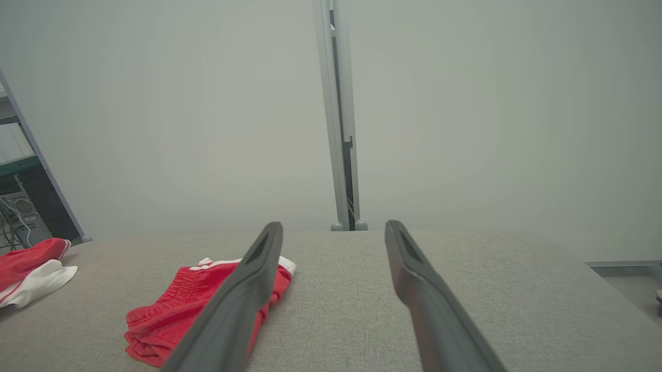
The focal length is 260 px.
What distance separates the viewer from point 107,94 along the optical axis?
0.708 meters

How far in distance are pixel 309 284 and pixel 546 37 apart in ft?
2.379

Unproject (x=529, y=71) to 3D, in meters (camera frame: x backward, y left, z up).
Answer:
(-0.581, -0.465, 0.268)

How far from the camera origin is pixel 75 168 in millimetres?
800

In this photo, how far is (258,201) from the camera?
794mm

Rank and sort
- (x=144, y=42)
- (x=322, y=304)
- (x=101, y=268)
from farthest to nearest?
(x=144, y=42) → (x=101, y=268) → (x=322, y=304)

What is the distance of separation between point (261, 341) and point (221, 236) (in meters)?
0.311

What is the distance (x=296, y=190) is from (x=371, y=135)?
273 millimetres

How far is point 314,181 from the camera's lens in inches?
29.63

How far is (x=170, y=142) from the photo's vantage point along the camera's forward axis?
2.458 ft

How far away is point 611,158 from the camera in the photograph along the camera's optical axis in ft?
2.018

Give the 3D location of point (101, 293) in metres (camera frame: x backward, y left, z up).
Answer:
(-0.377, 0.346, -0.163)

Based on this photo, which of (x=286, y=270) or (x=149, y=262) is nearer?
(x=286, y=270)

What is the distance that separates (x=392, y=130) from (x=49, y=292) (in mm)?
751

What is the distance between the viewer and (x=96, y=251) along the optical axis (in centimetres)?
52.6

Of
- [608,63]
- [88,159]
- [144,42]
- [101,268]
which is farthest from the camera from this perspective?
[88,159]

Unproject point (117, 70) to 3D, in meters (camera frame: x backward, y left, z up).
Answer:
(-0.682, 0.582, 0.319)

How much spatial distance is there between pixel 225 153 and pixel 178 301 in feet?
1.694

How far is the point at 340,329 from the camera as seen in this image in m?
0.279

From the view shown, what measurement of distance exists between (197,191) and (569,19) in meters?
1.050

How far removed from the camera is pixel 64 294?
0.381 meters

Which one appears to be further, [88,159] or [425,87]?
[88,159]
